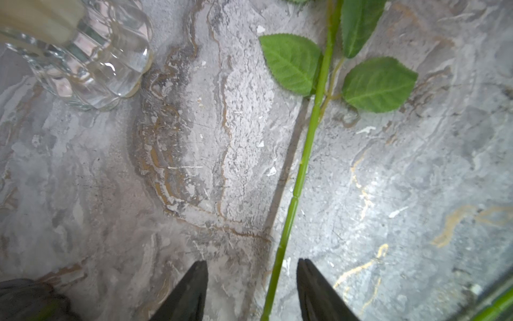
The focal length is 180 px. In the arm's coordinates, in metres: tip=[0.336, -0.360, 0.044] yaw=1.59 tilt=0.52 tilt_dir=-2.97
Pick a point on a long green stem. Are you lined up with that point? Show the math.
Long green stem: pixel (334, 11)
Going straight down, the gripper lands at: (256, 243)
Gap right in the picture: about 0.055 m
Gap up in the picture: about 0.149 m
Picture right, in the arm's axes = (cos(yaw), sin(yaw)) = (cos(1.59), sin(1.59)) = (-0.019, 1.000)
Picture up, in the arm's axes = (-sin(yaw), cos(yaw)) = (-1.000, -0.019)
Move = gap right * picture right + gap up * picture up = 0.055 * (-0.019, 1.000) + 0.149 * (-1.000, -0.019) = (-0.150, 0.052) m
Goal = tip + move = (0.336, -0.360) + (-0.150, 0.052) = (0.186, -0.308) m
Length of the move = sqrt((-0.150)^2 + 0.052^2) = 0.159 m
Lined up (within 0.02 m)? 0.159 >= 0.02, so no
